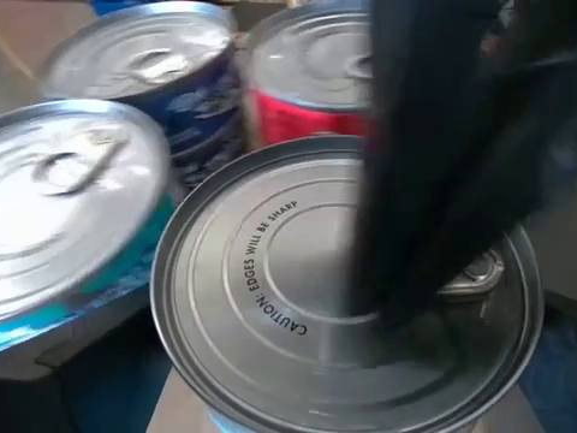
To grasp the silver-lidded can at (148, 59), the jaws have to slide left.
To face the silver-lidded can at (148, 59) head-on, the arm should shift in its camera frame up.
In this image, the depth of the silver-lidded can at (148, 59) is roughly 15.7 centimeters.
